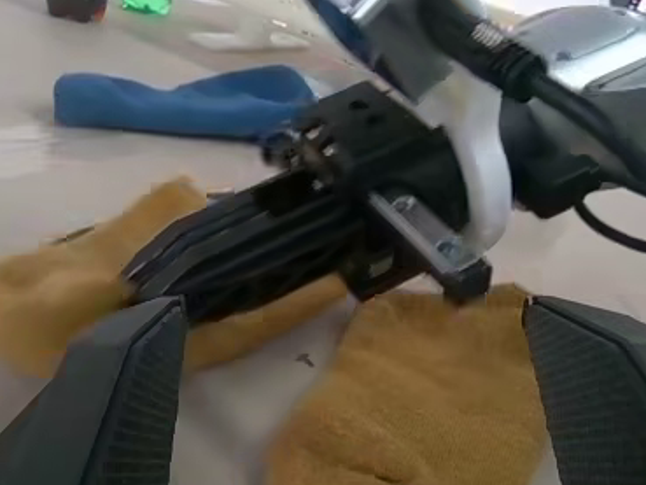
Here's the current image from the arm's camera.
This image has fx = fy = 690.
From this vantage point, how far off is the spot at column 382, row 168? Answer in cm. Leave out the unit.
21.2

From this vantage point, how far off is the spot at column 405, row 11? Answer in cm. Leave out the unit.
16.8

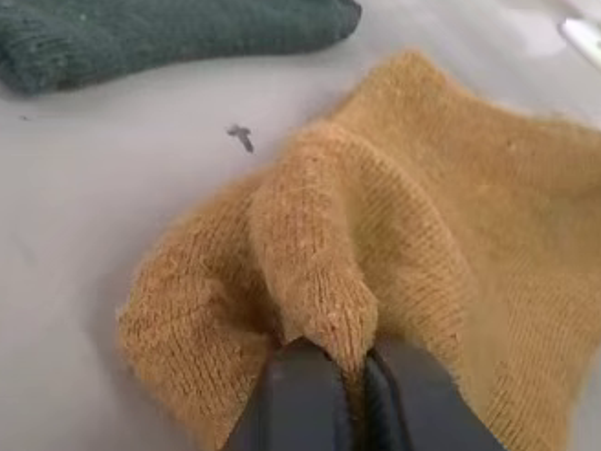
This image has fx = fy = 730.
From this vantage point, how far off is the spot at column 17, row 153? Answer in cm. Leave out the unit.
13.8

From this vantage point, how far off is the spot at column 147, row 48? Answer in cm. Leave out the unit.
17.7

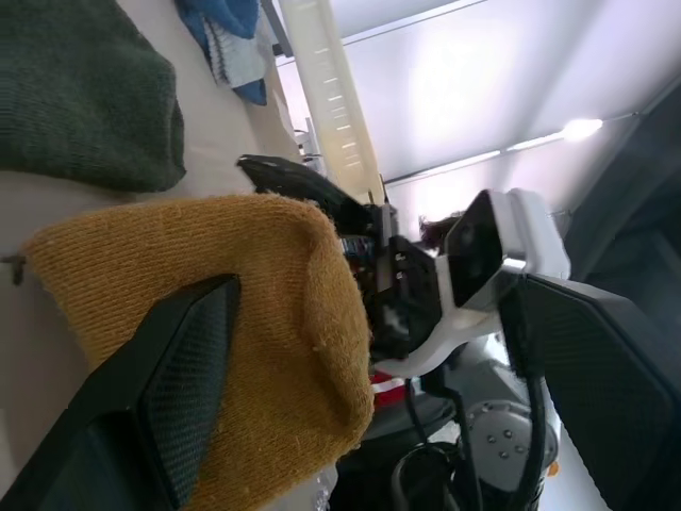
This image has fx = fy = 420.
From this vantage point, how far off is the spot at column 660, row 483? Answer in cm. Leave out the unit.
5.9

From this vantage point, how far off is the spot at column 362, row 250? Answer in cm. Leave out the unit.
20.5

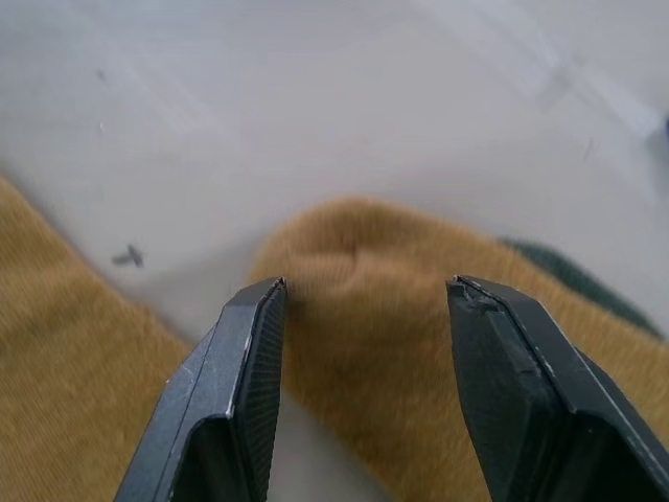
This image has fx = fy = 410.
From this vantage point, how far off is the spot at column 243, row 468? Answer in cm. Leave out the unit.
6.4

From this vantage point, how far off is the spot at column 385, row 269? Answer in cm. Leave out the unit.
10.6

